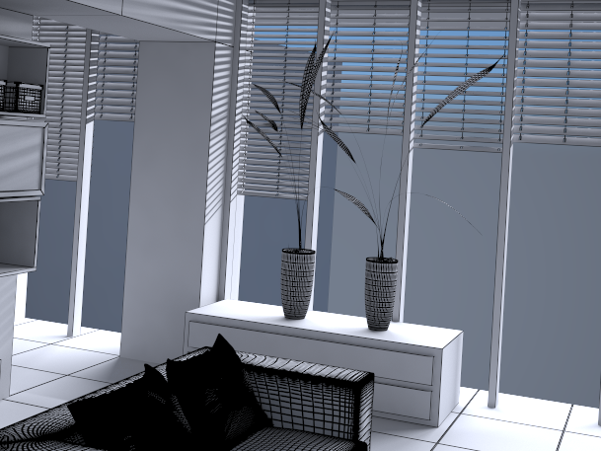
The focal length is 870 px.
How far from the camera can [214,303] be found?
6004 millimetres

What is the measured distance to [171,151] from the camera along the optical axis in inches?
236

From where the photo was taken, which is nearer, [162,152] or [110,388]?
[110,388]

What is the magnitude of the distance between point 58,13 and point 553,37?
300 cm

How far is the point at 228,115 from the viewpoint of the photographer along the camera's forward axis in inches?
240

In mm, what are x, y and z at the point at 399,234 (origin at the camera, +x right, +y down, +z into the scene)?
(644, 54, 5690)

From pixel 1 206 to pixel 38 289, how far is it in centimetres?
763

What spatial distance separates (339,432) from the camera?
3.88m

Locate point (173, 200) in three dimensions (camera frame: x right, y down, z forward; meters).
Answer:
(-0.87, -0.17, 6.01)

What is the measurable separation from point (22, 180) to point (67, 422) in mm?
1900

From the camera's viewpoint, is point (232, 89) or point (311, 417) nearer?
point (311, 417)

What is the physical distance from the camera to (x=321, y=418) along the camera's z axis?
3.91 metres

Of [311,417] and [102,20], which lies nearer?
[311,417]

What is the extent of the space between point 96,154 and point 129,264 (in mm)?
7009

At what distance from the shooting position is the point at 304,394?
12.9 ft

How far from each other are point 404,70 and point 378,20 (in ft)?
3.40

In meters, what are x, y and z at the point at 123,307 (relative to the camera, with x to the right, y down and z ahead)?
(-1.24, 0.56, 6.21)

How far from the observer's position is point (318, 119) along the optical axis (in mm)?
5850

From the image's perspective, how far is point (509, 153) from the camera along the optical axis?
5385 millimetres

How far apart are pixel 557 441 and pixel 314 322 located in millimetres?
1587

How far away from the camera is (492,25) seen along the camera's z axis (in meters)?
6.48

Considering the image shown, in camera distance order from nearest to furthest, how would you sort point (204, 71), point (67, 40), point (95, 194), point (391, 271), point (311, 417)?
point (311, 417), point (391, 271), point (204, 71), point (67, 40), point (95, 194)

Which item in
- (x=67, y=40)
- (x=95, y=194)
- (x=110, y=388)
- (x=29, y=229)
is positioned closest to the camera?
(x=110, y=388)
